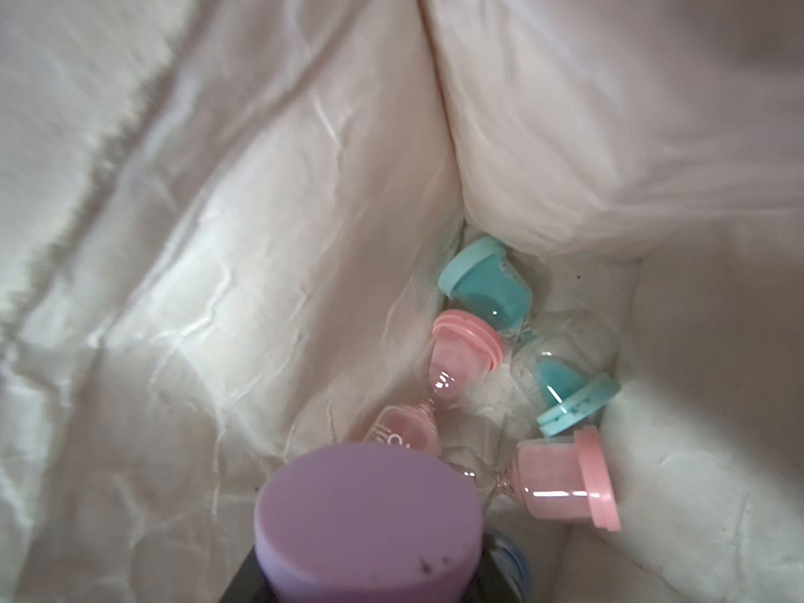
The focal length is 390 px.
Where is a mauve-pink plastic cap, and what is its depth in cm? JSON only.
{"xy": [369, 524], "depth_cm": 7.1}
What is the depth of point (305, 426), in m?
0.169
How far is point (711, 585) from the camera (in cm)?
16.3
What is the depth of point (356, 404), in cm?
19.5
